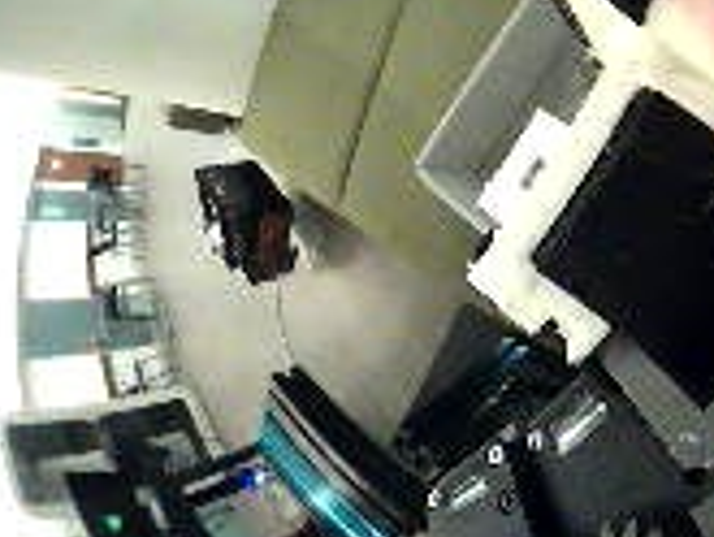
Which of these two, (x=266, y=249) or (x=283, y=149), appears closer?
(x=283, y=149)

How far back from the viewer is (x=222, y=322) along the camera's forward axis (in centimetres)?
251.2

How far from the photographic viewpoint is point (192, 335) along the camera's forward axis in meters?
3.221

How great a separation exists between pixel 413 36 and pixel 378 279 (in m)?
0.907

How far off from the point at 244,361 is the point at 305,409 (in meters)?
2.128

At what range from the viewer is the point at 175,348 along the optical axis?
3.947 m

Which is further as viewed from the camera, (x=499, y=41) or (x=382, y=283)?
(x=382, y=283)

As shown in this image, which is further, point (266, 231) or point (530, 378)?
point (266, 231)

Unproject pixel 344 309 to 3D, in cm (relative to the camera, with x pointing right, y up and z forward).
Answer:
(-5.9, -18.0, 144.6)

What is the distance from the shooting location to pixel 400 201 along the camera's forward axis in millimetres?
567

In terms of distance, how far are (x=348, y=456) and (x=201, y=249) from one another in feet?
8.915

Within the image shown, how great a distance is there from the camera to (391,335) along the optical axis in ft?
4.162

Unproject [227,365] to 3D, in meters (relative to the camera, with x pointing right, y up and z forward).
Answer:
(-1.045, -0.799, 2.608)

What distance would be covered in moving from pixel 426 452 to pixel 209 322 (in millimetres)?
2770

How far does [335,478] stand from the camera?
1.155 feet

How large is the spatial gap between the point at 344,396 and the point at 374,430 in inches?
8.40

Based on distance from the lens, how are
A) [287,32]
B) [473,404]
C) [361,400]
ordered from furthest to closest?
1. [361,400]
2. [287,32]
3. [473,404]

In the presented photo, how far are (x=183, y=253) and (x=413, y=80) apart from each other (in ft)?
10.438

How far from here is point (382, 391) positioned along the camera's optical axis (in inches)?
53.52

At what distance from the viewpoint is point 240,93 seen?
1154mm

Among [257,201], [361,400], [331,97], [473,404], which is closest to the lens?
[473,404]

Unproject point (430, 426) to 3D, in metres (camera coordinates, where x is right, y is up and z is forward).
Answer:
(0.071, -0.172, 0.335)

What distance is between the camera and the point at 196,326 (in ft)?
10.031
